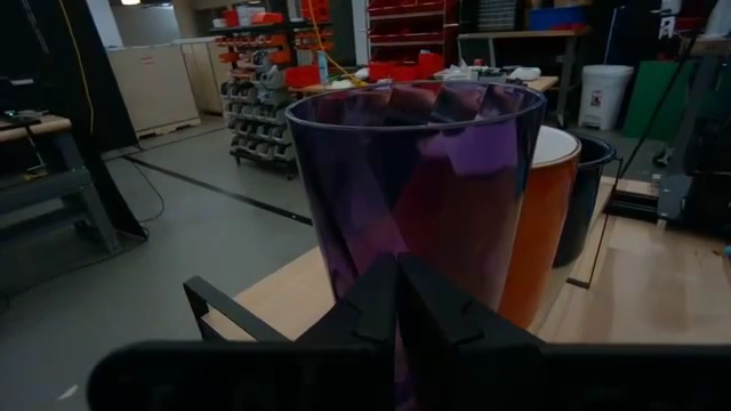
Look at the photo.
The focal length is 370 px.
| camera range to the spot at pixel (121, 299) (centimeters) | 175.3 |
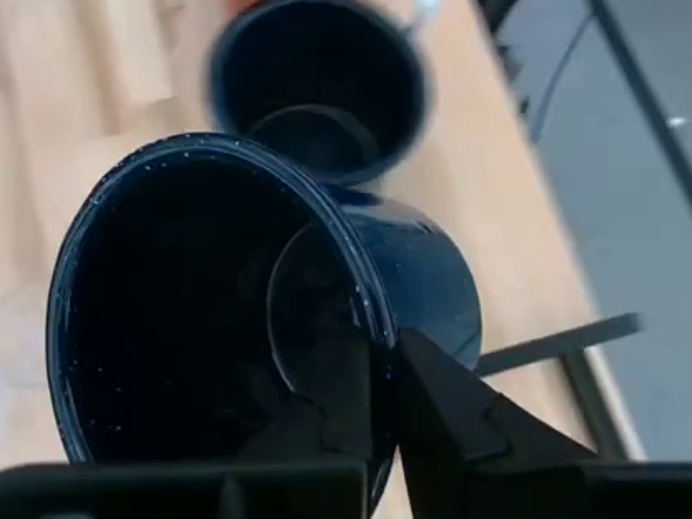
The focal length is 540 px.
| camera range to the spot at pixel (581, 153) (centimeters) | 149.6 |
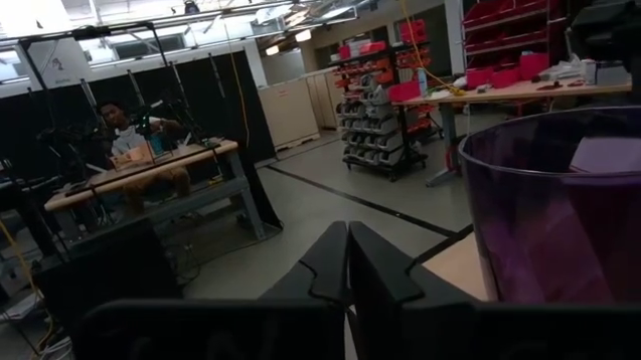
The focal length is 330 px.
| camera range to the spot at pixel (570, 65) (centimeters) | 183.6 |
